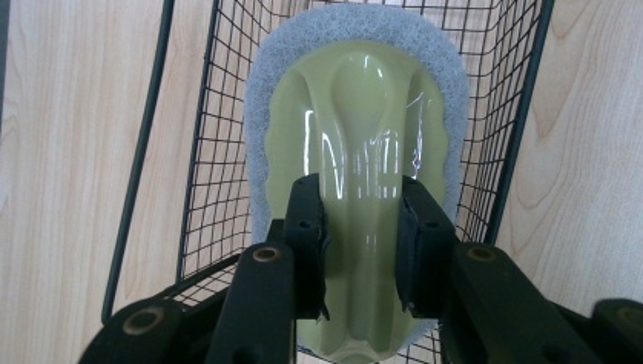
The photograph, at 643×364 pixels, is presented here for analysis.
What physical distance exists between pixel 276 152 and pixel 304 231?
0.045 metres

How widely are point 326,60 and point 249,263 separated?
0.182 feet

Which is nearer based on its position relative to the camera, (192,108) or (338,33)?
(338,33)

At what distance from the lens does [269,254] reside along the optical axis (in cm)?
7.3

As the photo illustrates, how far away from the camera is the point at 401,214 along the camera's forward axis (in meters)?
0.087

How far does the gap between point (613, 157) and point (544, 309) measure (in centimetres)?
18.0

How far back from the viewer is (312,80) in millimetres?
89

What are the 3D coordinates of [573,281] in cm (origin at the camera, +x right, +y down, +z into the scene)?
(14.6, 5.8, 19.2)

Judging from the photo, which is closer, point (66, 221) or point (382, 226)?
point (382, 226)

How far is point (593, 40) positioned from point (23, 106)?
18.00 inches

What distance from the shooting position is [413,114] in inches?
4.14

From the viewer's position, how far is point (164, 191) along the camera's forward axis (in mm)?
272

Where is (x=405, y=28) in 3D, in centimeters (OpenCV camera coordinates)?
(2.7, -4.9, 10.7)

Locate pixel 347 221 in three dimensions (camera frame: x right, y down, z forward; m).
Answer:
(0.007, 0.011, 0.088)

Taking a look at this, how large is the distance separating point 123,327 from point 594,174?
0.229 metres

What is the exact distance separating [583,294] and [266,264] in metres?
0.209

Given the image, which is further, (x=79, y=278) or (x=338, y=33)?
(x=79, y=278)

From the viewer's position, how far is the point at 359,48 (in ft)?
0.288

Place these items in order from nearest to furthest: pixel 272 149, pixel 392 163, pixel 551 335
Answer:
pixel 551 335
pixel 392 163
pixel 272 149

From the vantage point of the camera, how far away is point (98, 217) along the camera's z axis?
0.970ft

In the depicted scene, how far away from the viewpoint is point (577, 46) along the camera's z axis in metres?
0.184

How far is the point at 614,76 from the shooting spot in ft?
0.591

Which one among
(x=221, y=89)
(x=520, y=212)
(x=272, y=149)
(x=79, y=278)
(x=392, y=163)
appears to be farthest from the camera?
(x=79, y=278)
